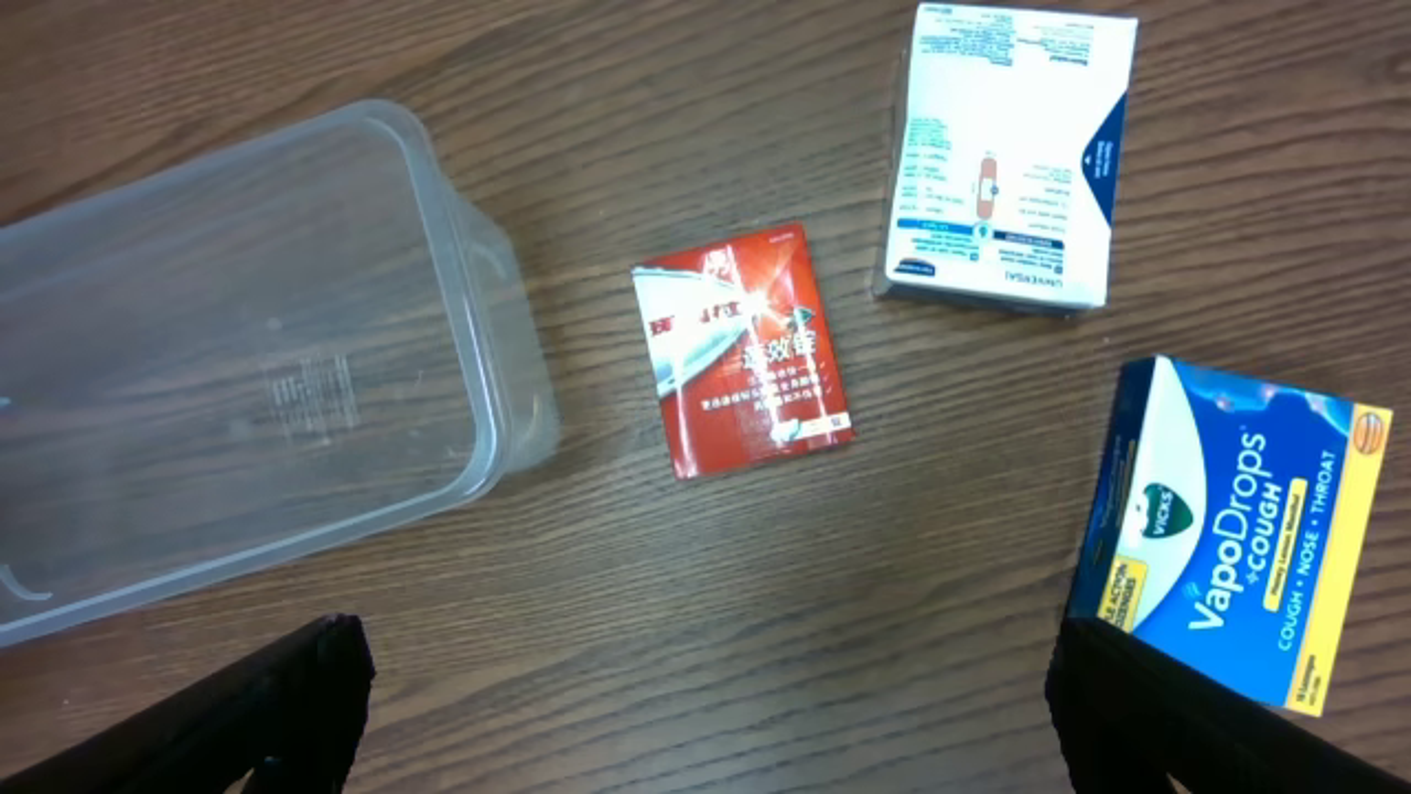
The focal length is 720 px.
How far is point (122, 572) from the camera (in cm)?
33.7
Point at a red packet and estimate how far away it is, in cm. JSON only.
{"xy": [752, 398], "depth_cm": 27.4}
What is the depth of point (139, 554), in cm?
33.7
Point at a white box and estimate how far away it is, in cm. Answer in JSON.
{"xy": [1017, 76], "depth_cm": 26.3}
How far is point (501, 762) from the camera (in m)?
0.310
